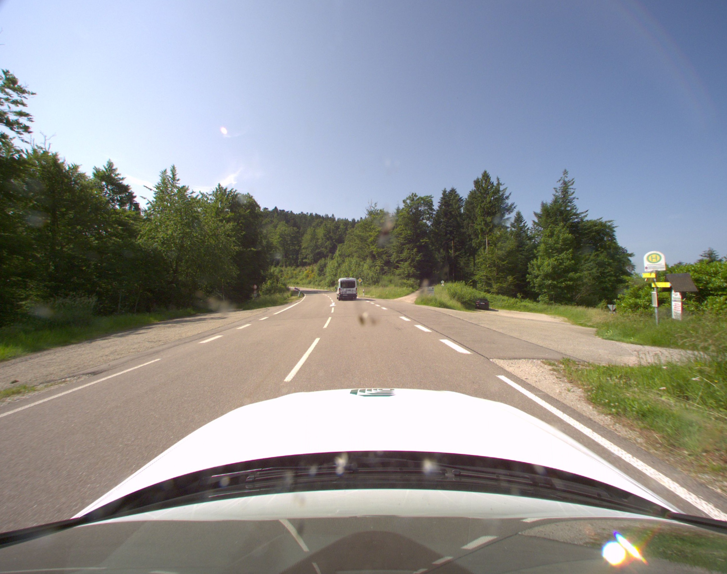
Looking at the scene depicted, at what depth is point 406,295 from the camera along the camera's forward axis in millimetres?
43661

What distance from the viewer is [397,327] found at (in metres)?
10.1

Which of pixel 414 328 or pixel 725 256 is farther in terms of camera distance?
pixel 725 256

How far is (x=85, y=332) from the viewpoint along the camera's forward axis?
550 inches

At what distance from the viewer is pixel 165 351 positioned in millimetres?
7425

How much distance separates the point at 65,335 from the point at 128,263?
534 inches

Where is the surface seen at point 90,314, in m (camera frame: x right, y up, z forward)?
(-15.12, -1.56, 14.79)

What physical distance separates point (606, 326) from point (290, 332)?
1206 cm

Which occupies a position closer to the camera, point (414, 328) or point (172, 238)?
point (414, 328)

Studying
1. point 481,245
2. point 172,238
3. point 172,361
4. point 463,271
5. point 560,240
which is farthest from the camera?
point 463,271

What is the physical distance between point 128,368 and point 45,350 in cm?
857

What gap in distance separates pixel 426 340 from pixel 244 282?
174 ft

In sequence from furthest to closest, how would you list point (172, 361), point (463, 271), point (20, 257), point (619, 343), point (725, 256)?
1. point (463, 271)
2. point (20, 257)
3. point (725, 256)
4. point (619, 343)
5. point (172, 361)

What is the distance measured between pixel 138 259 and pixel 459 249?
70779 mm

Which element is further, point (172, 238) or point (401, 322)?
point (172, 238)

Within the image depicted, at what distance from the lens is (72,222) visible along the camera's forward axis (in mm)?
21995

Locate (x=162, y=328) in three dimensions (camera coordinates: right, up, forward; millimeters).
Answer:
(-10303, -2150, 13591)

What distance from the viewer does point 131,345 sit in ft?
31.0

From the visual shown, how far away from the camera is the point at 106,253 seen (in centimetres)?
2267

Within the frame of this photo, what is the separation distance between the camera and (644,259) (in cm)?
915

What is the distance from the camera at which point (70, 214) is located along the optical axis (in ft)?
77.7

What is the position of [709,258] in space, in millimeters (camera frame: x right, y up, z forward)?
(14936, 1163, 11932)

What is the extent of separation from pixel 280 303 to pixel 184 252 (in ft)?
44.7
